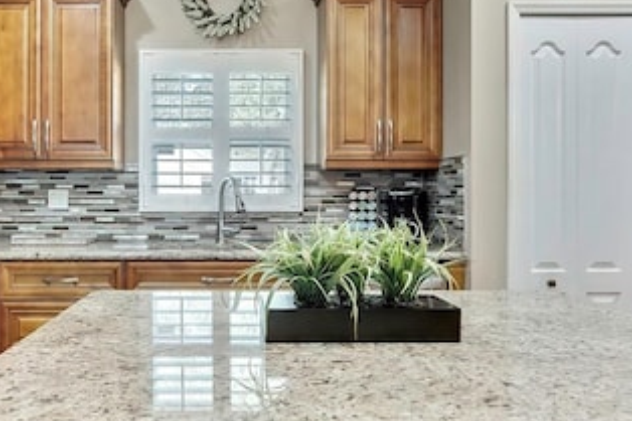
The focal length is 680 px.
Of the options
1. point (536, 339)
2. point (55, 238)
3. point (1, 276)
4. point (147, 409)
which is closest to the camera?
point (147, 409)

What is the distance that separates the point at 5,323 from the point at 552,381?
9.13 ft

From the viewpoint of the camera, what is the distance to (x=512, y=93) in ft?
10.6

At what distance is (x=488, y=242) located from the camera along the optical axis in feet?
10.8

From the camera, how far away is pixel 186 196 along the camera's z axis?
13.1 feet

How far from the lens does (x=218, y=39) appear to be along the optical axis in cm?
394

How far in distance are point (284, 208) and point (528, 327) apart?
8.14 feet

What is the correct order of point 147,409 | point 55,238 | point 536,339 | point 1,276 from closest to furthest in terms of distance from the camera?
point 147,409
point 536,339
point 1,276
point 55,238

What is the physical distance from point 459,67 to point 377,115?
502mm

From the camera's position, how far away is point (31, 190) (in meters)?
3.87

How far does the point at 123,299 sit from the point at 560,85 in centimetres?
229

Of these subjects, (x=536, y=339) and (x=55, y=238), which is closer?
(x=536, y=339)

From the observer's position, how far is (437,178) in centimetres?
382

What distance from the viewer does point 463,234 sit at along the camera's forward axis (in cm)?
336

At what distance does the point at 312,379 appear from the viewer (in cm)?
115

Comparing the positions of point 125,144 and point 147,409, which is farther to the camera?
point 125,144

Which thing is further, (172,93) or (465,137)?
(172,93)

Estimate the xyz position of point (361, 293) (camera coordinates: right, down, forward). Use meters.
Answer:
(0.09, 0.17, 1.48)

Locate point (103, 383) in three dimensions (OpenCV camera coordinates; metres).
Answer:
(-0.34, 0.28, 1.10)

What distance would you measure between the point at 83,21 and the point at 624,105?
270 centimetres

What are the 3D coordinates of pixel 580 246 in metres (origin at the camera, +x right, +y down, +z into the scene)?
(1.21, 0.16, 3.35)

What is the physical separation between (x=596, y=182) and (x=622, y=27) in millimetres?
728

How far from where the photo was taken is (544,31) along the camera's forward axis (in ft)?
10.7
